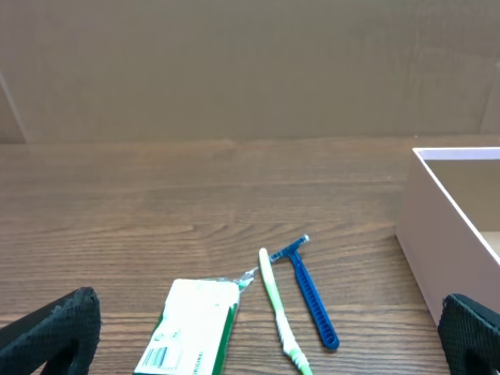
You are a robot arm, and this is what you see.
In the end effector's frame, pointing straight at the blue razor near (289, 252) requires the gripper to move down.
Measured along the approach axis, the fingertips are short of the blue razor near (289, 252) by 21 centimeters.
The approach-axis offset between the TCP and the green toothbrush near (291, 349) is 10 centimeters.
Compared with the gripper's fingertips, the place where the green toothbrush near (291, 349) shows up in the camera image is lower.
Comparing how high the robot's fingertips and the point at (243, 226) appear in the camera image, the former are lower.
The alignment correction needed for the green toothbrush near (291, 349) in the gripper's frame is 1 centimeter right and 15 centimeters down.
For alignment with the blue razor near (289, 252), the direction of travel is right.
